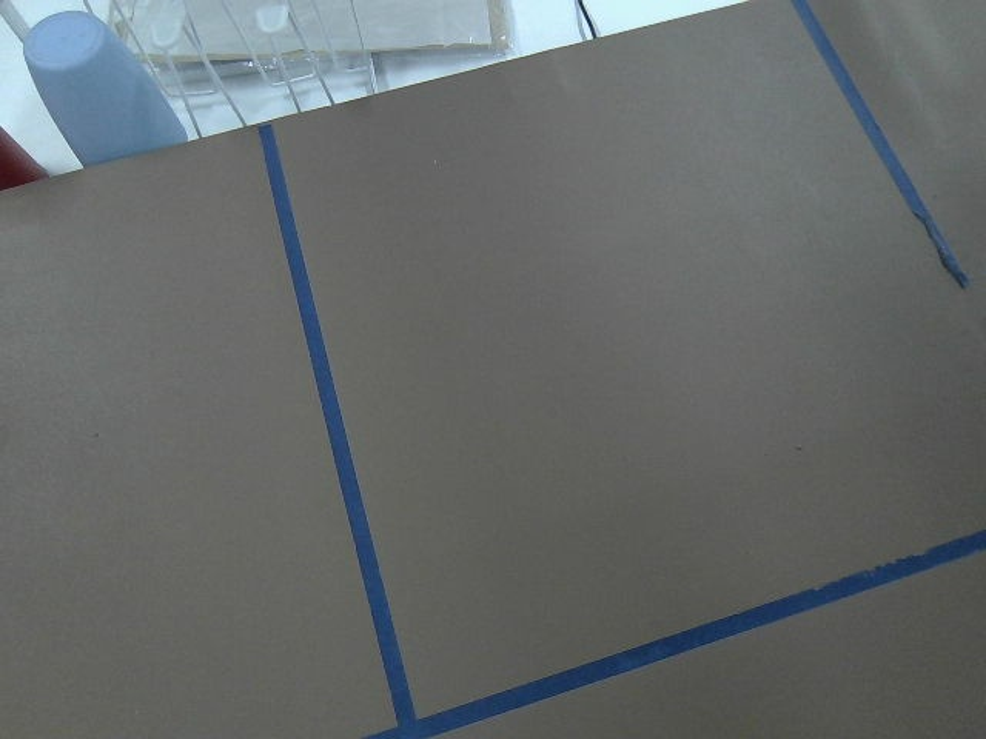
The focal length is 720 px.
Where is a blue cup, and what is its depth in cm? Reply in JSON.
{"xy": [103, 100], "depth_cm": 47.2}
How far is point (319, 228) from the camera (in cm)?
47.3
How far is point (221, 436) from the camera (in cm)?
42.9
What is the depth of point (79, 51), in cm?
45.4
